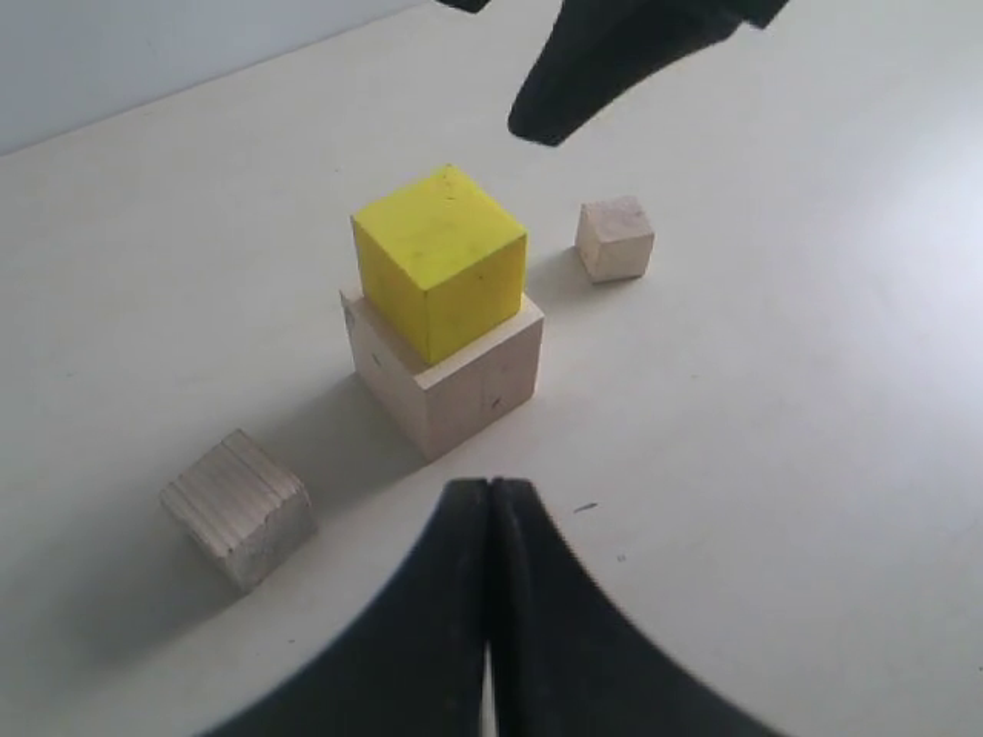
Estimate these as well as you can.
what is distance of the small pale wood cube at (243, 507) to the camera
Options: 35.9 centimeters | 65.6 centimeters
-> 35.9 centimeters
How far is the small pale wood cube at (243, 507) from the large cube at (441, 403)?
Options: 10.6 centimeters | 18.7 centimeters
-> 10.6 centimeters
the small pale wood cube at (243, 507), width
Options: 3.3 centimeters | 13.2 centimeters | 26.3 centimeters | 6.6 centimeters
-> 6.6 centimeters
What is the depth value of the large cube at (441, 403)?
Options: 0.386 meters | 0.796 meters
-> 0.386 meters
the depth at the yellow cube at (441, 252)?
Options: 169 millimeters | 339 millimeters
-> 339 millimeters
